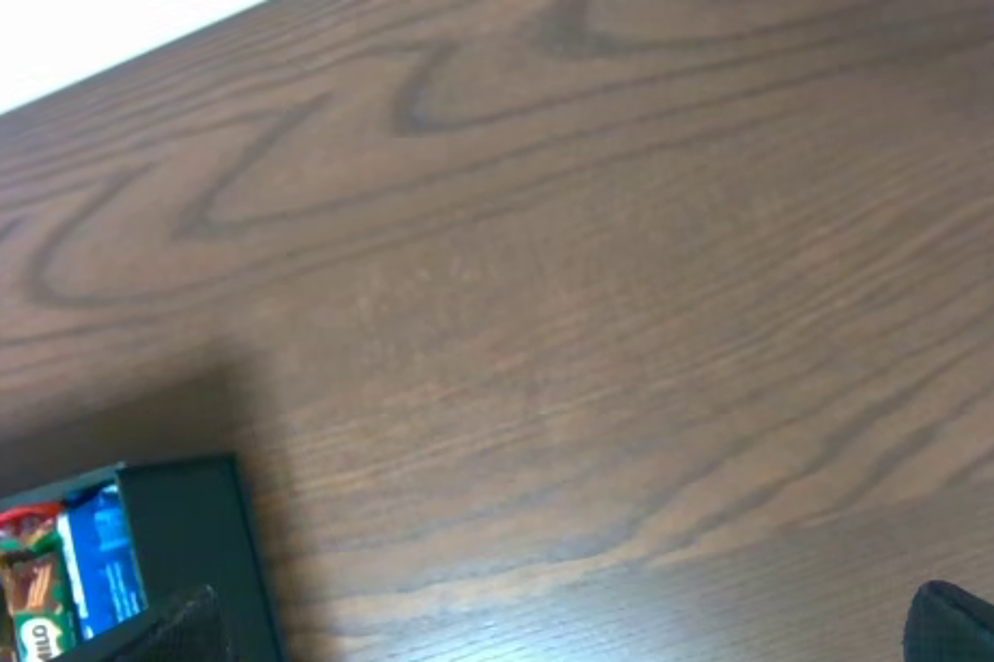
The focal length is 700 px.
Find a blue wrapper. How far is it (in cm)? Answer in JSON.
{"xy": [95, 535], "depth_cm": 31.2}
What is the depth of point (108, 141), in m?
0.396
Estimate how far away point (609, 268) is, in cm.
34.5
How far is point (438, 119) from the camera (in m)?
0.362
